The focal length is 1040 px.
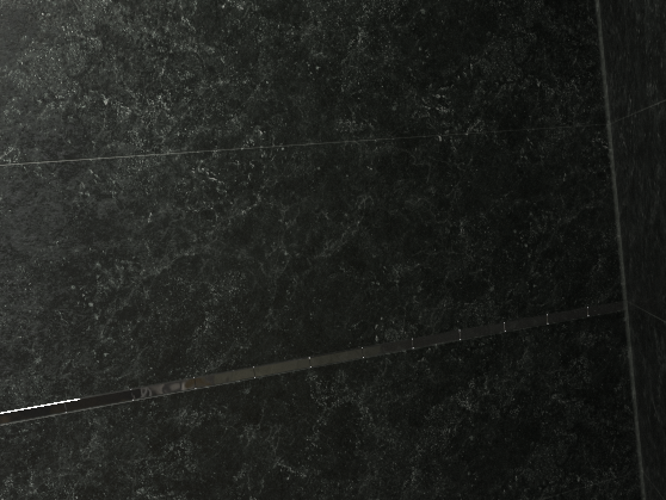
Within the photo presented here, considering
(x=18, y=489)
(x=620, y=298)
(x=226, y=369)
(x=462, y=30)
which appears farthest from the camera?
(x=620, y=298)

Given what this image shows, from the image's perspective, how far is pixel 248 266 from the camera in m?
2.73

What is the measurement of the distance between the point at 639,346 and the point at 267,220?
45.3 inches

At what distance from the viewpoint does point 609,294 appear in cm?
313

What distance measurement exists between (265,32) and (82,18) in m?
0.43

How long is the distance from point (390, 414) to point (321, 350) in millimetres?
270

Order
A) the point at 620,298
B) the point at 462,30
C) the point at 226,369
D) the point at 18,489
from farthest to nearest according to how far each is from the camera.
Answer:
the point at 620,298
the point at 462,30
the point at 226,369
the point at 18,489

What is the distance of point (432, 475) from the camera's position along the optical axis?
2.91 m

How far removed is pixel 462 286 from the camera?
9.67 feet

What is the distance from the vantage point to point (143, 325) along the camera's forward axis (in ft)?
8.66

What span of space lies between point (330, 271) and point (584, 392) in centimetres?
90

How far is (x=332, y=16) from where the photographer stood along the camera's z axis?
111 inches

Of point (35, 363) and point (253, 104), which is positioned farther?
point (253, 104)

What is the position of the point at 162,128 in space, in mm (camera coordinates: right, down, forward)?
(-394, -288, 2661)

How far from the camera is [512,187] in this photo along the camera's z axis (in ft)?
9.87

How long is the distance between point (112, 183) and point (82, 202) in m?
0.08

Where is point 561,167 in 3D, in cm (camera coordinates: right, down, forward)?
(68, -25, 307)

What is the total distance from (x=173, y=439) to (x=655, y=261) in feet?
4.26

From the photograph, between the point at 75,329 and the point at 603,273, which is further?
the point at 603,273

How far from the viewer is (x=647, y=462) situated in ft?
10.0

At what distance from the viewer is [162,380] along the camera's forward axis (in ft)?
8.71

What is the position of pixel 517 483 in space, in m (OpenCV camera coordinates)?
(0.53, 0.69, 3.01)

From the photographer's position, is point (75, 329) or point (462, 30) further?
point (462, 30)
